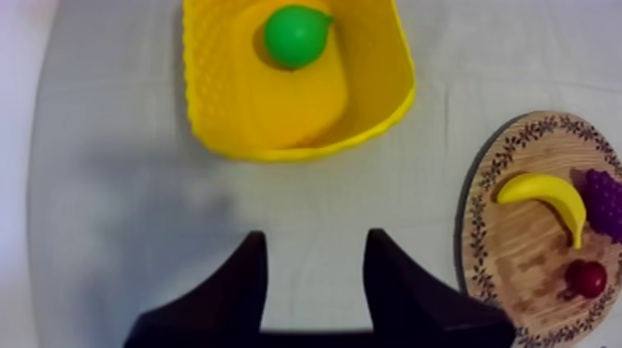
[request] Depth to the point at <339, 178>, please. Round it. Answer in a sentence.
[reply] I'd estimate 40 cm.
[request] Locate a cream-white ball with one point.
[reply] I can't see the cream-white ball here.
[request] Tell me how far into the scene the wooden board sits, measured from the camera. Round it. Tell me briefly.
[reply] 38 cm, roughly.
[request] Depth to the point at <494, 207>, please. Round it. Tell me briefly.
[reply] 39 cm.
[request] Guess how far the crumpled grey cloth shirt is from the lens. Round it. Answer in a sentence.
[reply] The camera can't see the crumpled grey cloth shirt from here.
[request] Which is closer: the yellow basket at <208, 93>, the point at <419, 250>? Answer in a sentence.
[reply] That's the yellow basket at <208, 93>.
